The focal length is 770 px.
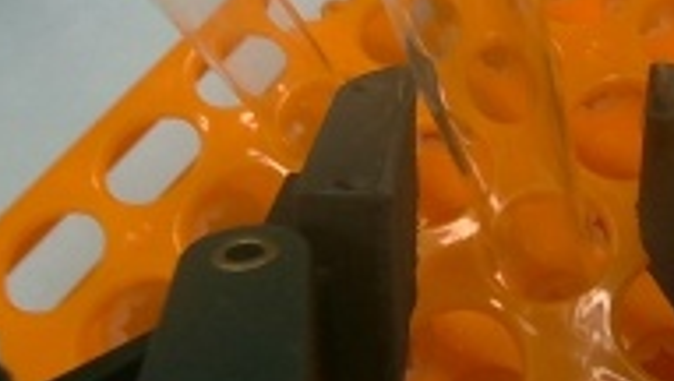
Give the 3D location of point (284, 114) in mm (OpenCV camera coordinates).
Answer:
(-8, -13, 130)

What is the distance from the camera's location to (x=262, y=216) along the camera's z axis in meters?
0.130

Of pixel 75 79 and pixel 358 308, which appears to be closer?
pixel 358 308

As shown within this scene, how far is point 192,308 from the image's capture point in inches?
2.72

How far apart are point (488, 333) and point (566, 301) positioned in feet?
0.039

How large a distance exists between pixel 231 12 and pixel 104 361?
0.048 metres

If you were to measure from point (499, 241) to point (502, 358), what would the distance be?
0.64 inches

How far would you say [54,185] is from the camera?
0.472ft

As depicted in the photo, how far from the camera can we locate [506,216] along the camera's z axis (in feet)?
0.330

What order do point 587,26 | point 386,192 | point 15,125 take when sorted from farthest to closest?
point 15,125 > point 587,26 > point 386,192

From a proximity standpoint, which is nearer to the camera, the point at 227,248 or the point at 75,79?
the point at 227,248

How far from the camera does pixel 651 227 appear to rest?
90 millimetres

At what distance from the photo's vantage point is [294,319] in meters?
0.066

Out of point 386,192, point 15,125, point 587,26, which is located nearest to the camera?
point 386,192

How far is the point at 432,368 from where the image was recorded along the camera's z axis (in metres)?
0.109

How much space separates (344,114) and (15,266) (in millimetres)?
89

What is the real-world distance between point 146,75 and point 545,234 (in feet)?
0.276

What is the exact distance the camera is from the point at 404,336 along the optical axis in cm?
8.2

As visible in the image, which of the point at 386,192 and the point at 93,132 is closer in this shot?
the point at 386,192

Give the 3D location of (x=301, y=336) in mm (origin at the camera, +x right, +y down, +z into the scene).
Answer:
(-2, 12, 64)

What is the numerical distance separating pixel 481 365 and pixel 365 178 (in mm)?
44

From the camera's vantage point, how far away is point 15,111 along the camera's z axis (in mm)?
229

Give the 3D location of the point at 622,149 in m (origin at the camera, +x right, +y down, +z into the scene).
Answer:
(0.045, -0.006, 0.115)
